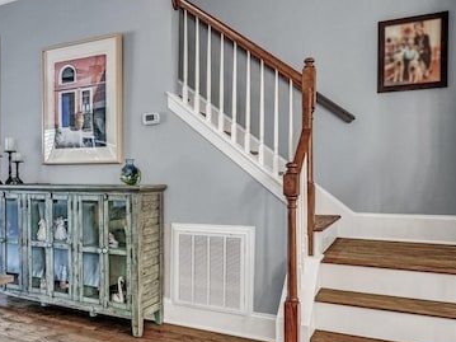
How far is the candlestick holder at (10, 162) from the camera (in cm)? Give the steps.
Edges: (10, 149), (10, 184)
Physical span ≈ 33.4 cm
Span in pixels = 184 - 149 = 35 px
Focal length ≈ 440 px
Distance from the camera = focal length · physical span / span in pixels = 440 · 33.4 / 35 = 419.9 cm
